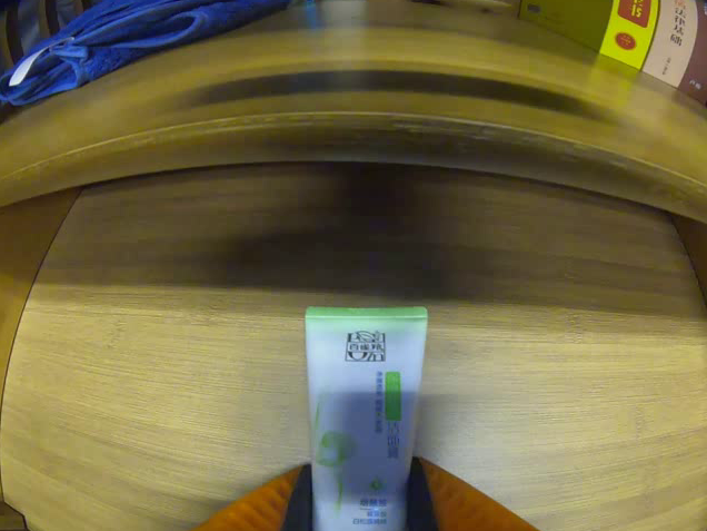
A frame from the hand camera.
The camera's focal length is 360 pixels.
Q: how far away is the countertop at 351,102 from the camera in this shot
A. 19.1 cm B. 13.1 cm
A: B. 13.1 cm
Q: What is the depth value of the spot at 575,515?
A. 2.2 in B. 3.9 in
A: B. 3.9 in
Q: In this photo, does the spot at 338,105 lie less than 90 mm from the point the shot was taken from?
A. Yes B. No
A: B. No
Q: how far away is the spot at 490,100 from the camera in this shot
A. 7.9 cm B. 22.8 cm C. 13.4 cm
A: C. 13.4 cm
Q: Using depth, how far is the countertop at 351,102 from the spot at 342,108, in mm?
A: 6 mm.
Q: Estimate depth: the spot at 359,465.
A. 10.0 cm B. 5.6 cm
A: A. 10.0 cm
